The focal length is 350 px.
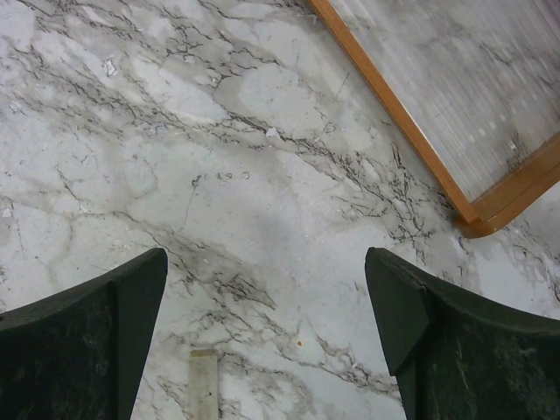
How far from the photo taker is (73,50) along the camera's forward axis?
0.237 metres

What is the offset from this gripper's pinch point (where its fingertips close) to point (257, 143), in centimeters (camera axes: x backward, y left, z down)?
(-10.5, 1.1, -6.8)

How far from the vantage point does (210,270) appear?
254 mm

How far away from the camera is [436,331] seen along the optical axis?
8.6cm

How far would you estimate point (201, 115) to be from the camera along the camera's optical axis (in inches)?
9.80

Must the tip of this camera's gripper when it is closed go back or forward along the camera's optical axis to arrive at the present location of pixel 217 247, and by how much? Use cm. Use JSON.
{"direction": "forward", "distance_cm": 10.4}

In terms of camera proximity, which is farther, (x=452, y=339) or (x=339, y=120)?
(x=339, y=120)

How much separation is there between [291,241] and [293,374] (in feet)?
0.338

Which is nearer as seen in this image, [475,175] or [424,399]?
[424,399]

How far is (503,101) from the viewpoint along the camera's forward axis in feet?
0.898

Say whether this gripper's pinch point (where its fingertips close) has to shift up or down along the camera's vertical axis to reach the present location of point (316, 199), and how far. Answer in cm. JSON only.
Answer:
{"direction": "up", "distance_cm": 2.8}

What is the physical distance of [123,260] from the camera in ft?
0.810

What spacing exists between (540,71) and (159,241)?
1.076ft

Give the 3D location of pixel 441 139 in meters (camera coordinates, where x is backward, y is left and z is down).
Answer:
(-0.270, -0.126, -0.057)

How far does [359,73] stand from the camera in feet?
0.854

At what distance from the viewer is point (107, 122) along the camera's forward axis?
24.2 centimetres

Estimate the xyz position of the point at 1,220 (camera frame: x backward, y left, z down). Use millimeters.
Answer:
(-237, 195, 6)

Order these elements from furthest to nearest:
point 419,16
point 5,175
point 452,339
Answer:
1. point 419,16
2. point 5,175
3. point 452,339

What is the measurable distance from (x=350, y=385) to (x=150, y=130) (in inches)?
9.67

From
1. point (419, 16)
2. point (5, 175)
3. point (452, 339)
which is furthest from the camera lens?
point (419, 16)

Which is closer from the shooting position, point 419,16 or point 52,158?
point 52,158

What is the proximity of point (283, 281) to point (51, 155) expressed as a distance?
0.616 ft

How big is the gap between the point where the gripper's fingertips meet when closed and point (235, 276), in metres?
0.114

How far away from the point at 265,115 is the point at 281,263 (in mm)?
110

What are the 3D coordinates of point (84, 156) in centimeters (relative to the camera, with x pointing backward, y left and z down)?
(-24.1, 13.9, -3.9)

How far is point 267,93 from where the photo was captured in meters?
0.253

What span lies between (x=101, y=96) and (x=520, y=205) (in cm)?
30.1
